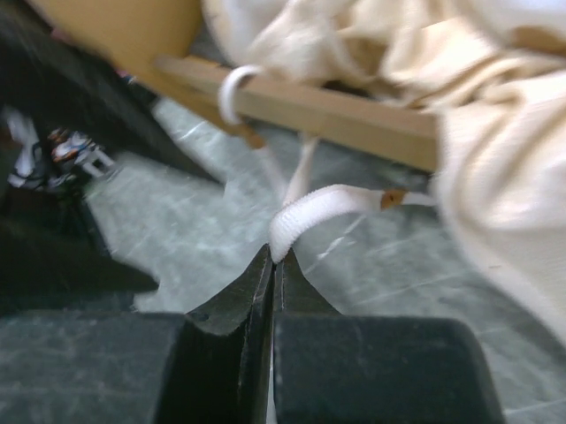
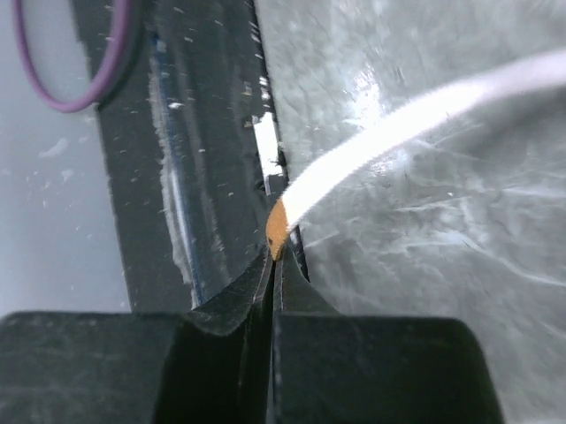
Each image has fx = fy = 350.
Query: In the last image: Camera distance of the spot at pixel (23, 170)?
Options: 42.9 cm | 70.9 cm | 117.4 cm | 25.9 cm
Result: 25.9 cm
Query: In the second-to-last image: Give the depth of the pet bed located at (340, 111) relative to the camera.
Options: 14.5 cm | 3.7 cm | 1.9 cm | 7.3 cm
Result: 14.5 cm
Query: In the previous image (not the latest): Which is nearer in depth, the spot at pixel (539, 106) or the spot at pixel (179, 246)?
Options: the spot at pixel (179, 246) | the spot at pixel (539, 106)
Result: the spot at pixel (539, 106)
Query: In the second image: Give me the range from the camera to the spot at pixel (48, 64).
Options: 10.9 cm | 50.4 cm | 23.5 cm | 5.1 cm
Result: 23.5 cm
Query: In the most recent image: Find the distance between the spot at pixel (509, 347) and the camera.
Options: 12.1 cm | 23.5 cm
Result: 12.1 cm
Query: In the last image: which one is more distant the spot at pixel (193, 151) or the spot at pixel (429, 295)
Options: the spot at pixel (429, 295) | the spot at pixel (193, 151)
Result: the spot at pixel (193, 151)
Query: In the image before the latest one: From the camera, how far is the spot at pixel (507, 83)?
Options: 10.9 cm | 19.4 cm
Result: 10.9 cm
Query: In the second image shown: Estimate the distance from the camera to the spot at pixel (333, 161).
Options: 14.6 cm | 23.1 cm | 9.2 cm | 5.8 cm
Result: 14.6 cm
